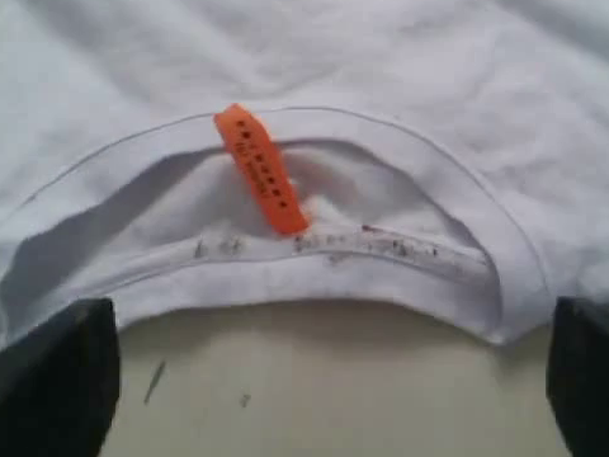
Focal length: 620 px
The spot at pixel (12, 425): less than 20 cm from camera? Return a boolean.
true
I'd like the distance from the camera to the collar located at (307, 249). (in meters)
0.230 m
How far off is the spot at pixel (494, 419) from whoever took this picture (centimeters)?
20.9 cm
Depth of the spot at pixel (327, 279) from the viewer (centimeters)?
22.5 cm
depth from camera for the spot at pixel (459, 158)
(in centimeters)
24.1 cm
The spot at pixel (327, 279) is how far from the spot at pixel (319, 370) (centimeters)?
3.1 cm
